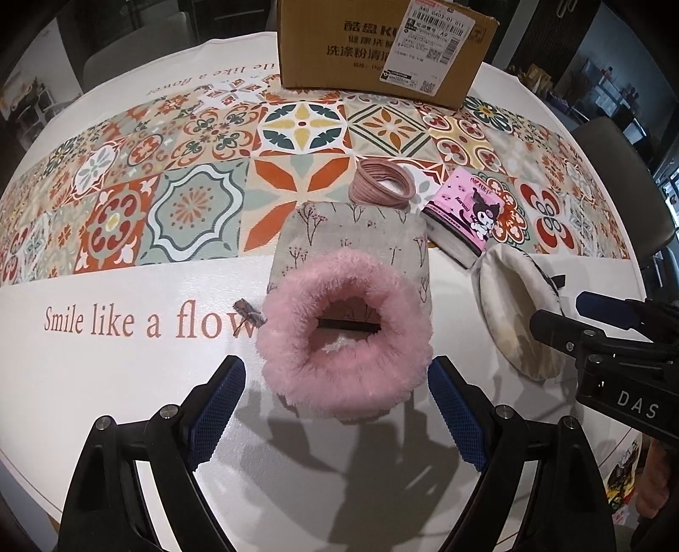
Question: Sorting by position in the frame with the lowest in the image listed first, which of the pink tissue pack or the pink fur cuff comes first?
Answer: the pink fur cuff

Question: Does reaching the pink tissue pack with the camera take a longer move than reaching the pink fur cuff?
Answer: yes

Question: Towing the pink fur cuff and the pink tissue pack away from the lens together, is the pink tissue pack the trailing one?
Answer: no

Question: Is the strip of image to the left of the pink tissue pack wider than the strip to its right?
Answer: yes

